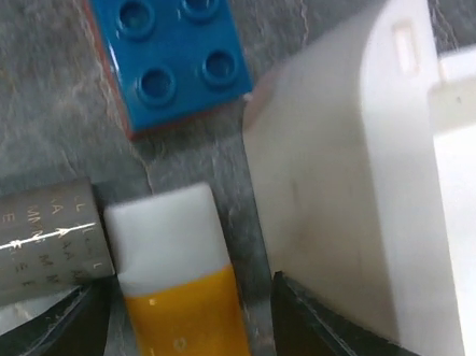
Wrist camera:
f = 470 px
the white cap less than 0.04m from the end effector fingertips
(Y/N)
Y

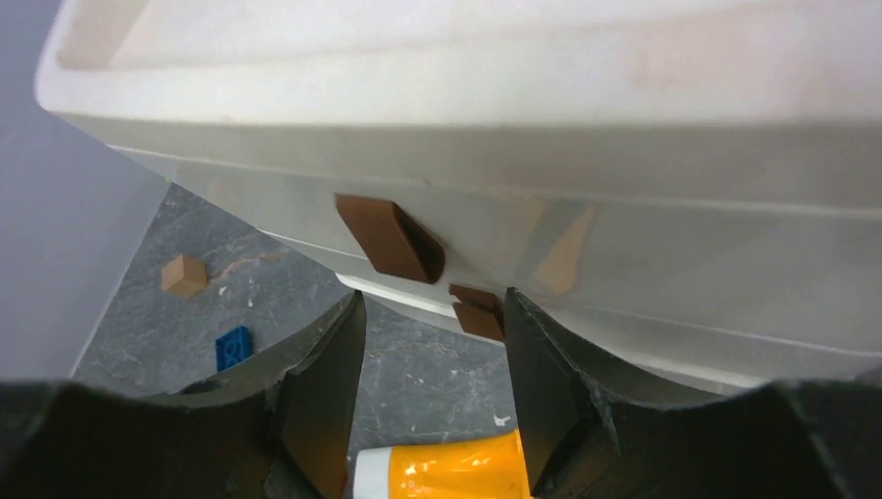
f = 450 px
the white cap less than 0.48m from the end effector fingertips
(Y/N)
Y

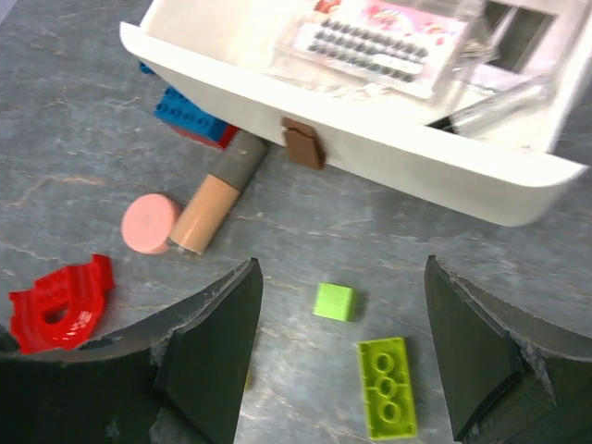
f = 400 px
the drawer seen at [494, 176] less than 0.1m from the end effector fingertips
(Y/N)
Y

